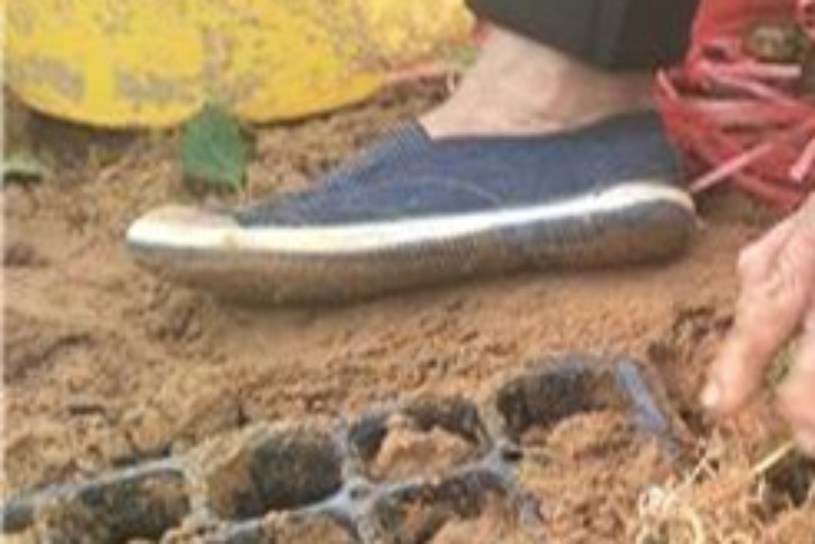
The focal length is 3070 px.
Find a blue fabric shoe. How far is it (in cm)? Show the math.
Location: (438, 213)
Edge pixels: (134, 253), (677, 180)
Apparent size = √((677 - 134)² + (253 - 180)²) = 548 px
Real size ≈ 23.6 cm
Depth = focal length × real size / apparent size = 3070 × 23.6 / 548 = 132.2 cm
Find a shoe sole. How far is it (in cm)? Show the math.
Location: (412, 247)
Edge pixels: (140, 260), (690, 227)
Apparent size = √((690 - 140)² + (260 - 227)²) = 551 px
Real size ≈ 23.5 cm
Depth = focal length × real size / apparent size = 3070 × 23.5 / 551 = 130.9 cm
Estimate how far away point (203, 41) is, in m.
1.450
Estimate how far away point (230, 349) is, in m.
1.320
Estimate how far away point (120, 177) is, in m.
1.462
